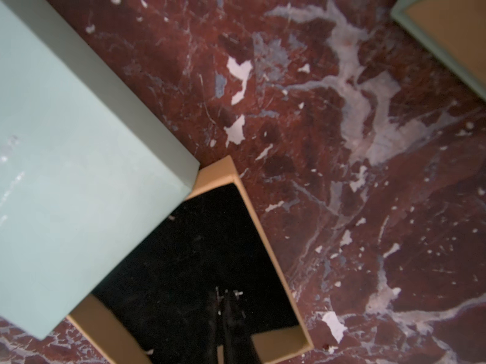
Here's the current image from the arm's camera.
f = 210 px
In the image, the sideways direction toward the marble at [374, 154] for the gripper is right.
the on-screen vertical direction for getting the box at [280, 344] to the marble at [374, 154] is up
To line the box at [280, 344] up with the gripper, the robot's other arm would have to move it in this image to the left.
